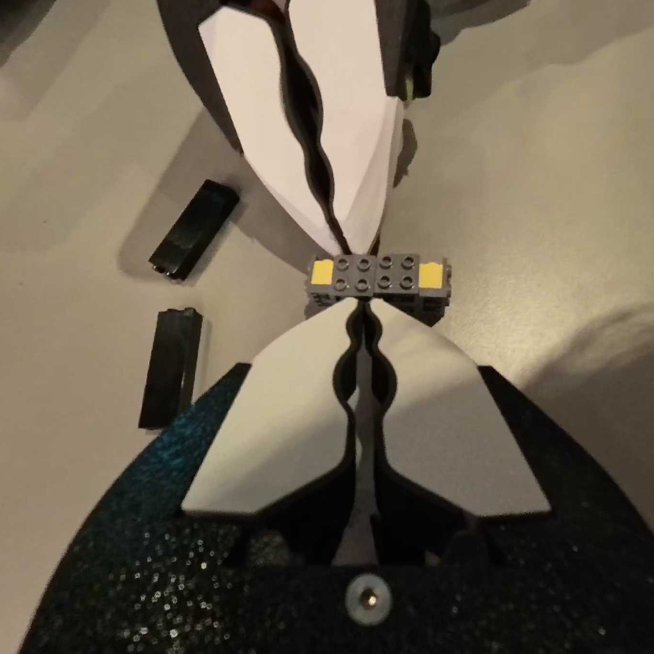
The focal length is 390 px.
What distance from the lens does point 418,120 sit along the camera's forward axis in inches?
7.38

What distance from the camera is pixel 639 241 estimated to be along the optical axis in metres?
0.142

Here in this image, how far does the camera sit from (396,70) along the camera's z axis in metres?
0.112

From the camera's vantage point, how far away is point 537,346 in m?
0.139

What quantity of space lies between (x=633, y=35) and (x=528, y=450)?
226 mm

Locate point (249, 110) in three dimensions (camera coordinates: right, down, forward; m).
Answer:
(-0.026, -0.075, 0.138)

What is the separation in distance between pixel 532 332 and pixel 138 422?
15.4cm

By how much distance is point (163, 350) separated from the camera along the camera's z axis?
0.165 m

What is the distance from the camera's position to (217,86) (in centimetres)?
14.1

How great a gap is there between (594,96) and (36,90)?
317mm

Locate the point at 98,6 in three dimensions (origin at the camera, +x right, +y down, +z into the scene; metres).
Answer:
(-0.150, -0.215, 0.279)

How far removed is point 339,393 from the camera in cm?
9.1

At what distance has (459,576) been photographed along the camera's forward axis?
0.050m

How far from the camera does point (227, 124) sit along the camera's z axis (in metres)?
0.144

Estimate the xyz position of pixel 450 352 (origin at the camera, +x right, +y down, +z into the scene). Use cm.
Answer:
(3.3, 0.7, 9.8)
